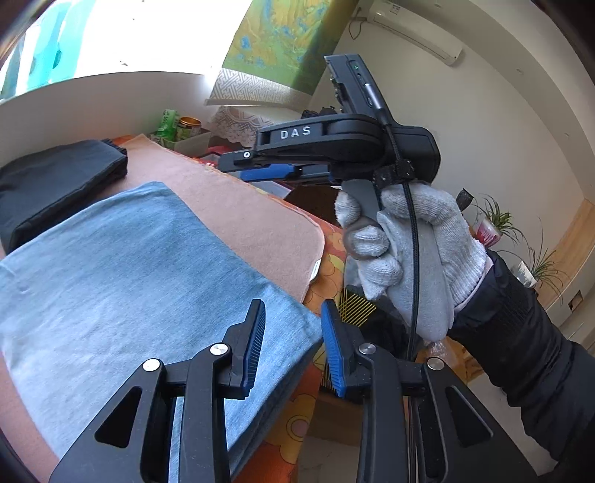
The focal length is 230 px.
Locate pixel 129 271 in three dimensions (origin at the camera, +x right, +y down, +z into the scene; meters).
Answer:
(-0.134, 0.019, 0.152)

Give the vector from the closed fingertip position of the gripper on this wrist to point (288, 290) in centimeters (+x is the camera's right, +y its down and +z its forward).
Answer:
(-0.7, 1.9, 14.9)

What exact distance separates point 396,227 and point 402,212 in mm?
13

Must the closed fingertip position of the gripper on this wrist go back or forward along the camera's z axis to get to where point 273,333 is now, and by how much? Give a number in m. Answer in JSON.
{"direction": "forward", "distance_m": 0.037}

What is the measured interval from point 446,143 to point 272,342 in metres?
2.327

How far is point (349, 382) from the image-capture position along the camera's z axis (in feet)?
0.211

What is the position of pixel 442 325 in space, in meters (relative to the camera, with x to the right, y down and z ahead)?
(0.110, 0.058, 0.136)

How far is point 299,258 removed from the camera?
13.25 inches

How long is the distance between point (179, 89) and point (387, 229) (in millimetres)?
698

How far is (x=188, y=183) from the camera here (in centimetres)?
37.2

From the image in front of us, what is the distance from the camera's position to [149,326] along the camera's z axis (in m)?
0.133

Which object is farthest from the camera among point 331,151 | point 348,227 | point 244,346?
point 348,227

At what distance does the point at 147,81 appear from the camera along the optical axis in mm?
374

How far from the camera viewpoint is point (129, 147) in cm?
38.8

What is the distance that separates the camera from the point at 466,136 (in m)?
1.518

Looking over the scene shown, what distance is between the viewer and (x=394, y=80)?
1.542 meters

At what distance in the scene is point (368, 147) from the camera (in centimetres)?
11.6

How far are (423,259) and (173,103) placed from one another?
72.6cm

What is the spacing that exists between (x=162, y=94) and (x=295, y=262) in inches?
23.24

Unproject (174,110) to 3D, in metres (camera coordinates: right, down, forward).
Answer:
(-0.360, -0.412, 0.528)

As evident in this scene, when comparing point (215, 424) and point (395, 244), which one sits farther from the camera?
point (395, 244)

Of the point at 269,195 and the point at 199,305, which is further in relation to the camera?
the point at 269,195

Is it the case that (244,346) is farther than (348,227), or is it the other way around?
(348,227)

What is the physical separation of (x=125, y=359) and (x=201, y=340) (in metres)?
0.060

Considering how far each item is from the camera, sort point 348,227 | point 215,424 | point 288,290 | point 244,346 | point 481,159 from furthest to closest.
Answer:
point 481,159, point 288,290, point 348,227, point 244,346, point 215,424

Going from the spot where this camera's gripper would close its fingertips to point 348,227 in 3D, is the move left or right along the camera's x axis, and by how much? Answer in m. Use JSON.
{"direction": "right", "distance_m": 0.039}

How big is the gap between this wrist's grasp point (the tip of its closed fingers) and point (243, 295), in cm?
6.7
